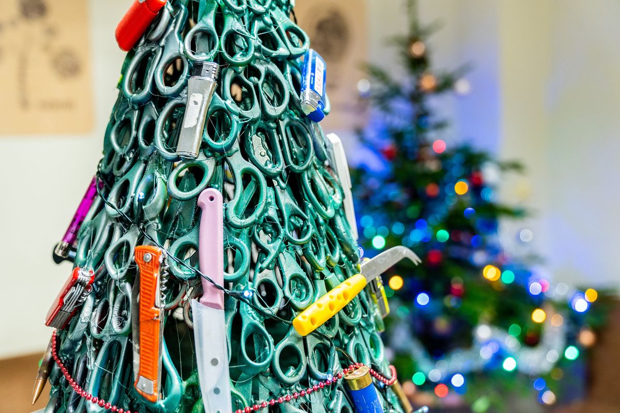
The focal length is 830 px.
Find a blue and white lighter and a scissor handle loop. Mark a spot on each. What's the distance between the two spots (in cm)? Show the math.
Blue and white lighter: pixel (313, 86), depth ~ 75.8 cm
Scissor handle loop: pixel (184, 167), depth ~ 69.9 cm
Offset in the image plane ~ 13.3 cm
Depth offset = 75.8 - 69.9 = 5.9 cm
Straight-line distance = sqrt(offset in the image plane**2 + depth offset**2) = sqrt(13.3**2 + 5.9**2) = 14.5 cm
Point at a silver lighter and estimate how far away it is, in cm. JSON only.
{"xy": [196, 108], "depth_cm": 69.8}
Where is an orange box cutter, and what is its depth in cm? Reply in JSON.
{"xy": [149, 322], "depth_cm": 66.9}
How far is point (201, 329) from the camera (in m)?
0.671
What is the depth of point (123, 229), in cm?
72.0
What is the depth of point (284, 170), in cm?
73.8
